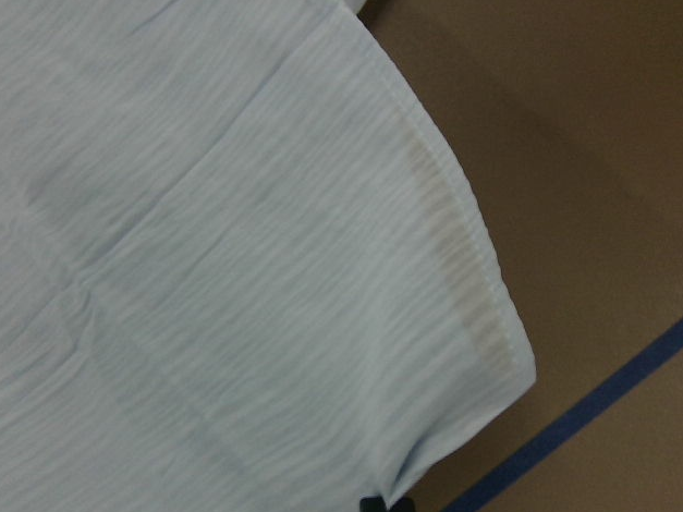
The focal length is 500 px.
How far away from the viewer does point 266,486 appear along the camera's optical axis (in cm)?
21.7

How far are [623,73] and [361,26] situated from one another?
0.108 m

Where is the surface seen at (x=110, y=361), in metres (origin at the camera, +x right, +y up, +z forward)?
(-0.105, -0.048, 0.229)

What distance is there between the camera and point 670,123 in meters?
0.201

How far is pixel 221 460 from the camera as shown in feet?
0.727

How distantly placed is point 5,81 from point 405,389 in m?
0.222

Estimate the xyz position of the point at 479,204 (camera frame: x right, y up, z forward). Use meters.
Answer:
(0.058, 0.022, 0.210)

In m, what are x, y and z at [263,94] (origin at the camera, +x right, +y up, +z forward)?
(-0.034, 0.070, 0.216)

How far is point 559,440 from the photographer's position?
0.213 metres

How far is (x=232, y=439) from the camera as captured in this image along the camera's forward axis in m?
0.221

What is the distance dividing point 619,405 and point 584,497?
4.2cm

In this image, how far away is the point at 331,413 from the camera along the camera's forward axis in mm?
211

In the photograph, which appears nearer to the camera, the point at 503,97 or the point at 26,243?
the point at 503,97

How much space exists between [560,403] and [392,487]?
0.087m

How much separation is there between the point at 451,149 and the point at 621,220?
7.5 centimetres

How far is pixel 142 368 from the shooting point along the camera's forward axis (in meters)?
0.227

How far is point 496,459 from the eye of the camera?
0.709ft

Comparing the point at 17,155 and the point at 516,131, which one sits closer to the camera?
the point at 516,131

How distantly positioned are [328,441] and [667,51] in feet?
0.686

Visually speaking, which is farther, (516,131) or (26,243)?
(26,243)

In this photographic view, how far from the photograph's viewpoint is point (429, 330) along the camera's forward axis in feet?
0.641
